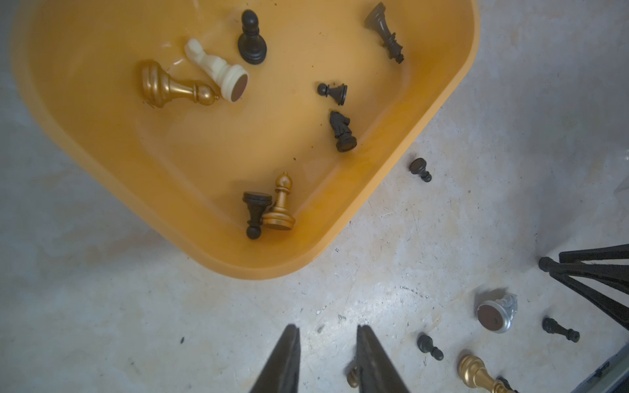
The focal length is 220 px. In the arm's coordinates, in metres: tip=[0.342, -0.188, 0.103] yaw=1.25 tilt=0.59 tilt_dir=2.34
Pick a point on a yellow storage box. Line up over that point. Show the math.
Yellow storage box: at (190, 190)
Where the gripper would land: (287, 275)
Gap right in the picture ≈ -0.071 m
Gap up in the picture ≈ 0.063 m
Picture right, in the arm's axes = (cos(yaw), sin(yaw)) = (cos(1.25), sin(1.25)) = (0.315, 0.949)
Picture up, in the arm's axes = (-sin(yaw), cos(yaw)) = (-0.949, 0.315)
Move = gap right * picture right + gap up * picture up = -0.071 * (0.315, 0.949) + 0.063 * (-0.949, 0.315) = (-0.082, -0.048) m
Goal = tip + move = (0.342, -0.188) + (-0.082, -0.048) = (0.260, -0.236) m
Distance to move = sqrt((-0.082)^2 + (-0.048)^2) = 0.095 m
Lined up to begin with (within 0.02 m)? 0.095 >= 0.02, so no
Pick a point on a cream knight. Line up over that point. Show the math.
Cream knight: at (218, 67)
Where the gripper would land: (287, 275)
Gap right in the picture ≈ -0.052 m
Gap up in the picture ≈ 0.139 m
Picture right, in the arm's axes = (cos(yaw), sin(yaw)) = (cos(1.25), sin(1.25)) = (0.315, 0.949)
Picture up, in the arm's axes = (-sin(yaw), cos(yaw)) = (-0.949, 0.315)
Move = gap right * picture right + gap up * picture up = -0.052 * (0.315, 0.949) + 0.139 * (-0.949, 0.315) = (-0.148, -0.006) m
Goal = tip + move = (0.342, -0.188) + (-0.148, -0.006) = (0.194, -0.194) m
Distance to move = sqrt((-0.148)^2 + (-0.006)^2) = 0.148 m
Lined up to begin with (within 0.02 m)? 0.148 >= 0.02, so no
